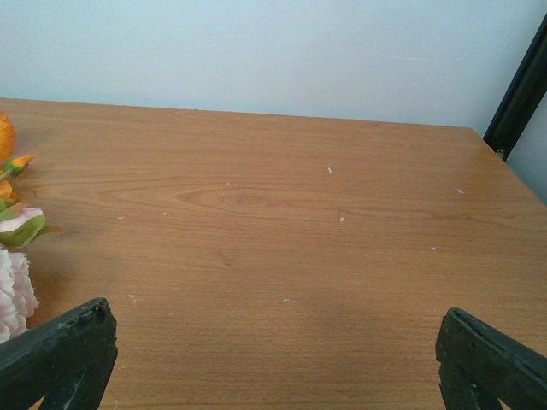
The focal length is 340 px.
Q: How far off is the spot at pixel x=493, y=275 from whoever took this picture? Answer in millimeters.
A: 250
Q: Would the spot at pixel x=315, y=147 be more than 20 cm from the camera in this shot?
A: Yes
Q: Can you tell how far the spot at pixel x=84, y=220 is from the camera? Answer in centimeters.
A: 27.1
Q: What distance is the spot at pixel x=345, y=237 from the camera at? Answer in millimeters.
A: 273
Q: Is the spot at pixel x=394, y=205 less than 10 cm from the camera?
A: No
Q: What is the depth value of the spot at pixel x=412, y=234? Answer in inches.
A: 11.0
